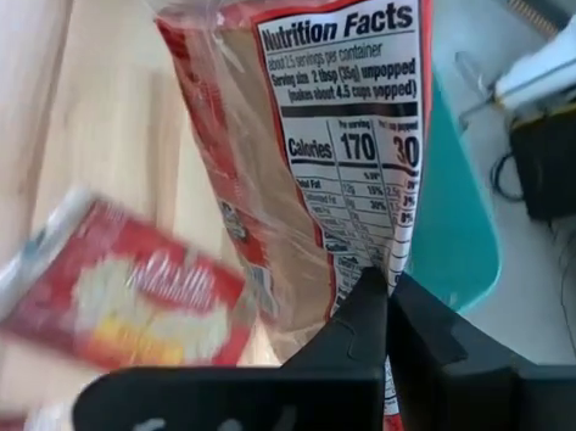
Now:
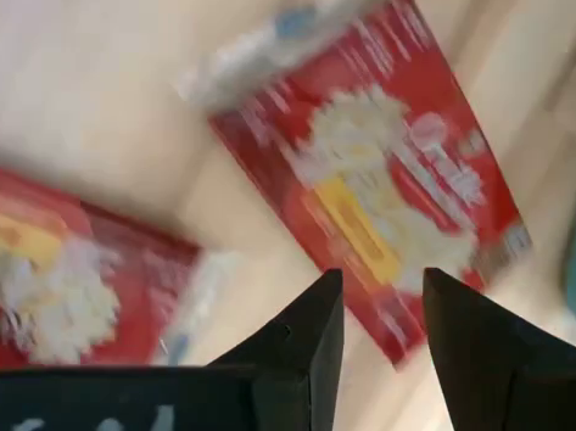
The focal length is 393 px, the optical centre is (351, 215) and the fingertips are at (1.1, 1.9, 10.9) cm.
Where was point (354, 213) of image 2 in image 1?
[132, 331]
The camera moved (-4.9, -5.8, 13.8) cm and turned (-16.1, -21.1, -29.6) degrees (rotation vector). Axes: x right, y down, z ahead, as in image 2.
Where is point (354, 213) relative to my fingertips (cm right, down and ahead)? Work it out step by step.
Match in image 1: (132, 331)
Lens distortion: small
Corrected for the turn = (132, 331) rotated by (16.1, 21.1, 29.6) degrees = (294, 142)
Shift in y = 142 - 213 = -71 px
Pixels from centre = 142 - 215 = -73 px
Depth = (focal length × move down - pixels from centre × move ahead) / shift = (393 × (-5.8) - (-73) × 13.8) / (-71) = (-2279.4 - (-1007.4)) / (-71) = -1272 / (-71) = 17.9 cm
Right of the camera = (x - centre x) × depth / focal length = (354 - 351) × 17.9 / 393 = 0.1 cm
Down from the camera = (y - centre y) × depth / focal length = (213 - 215) × 17.9 / 393 = -0.1 cm
From the fingertips = (right, down, depth) - fingertips = (0.1, -0.1, 17.9) - (1.1, 1.9, 10.9) = (-1.0, -2.0, 7.0) cm
Between the fingers? no
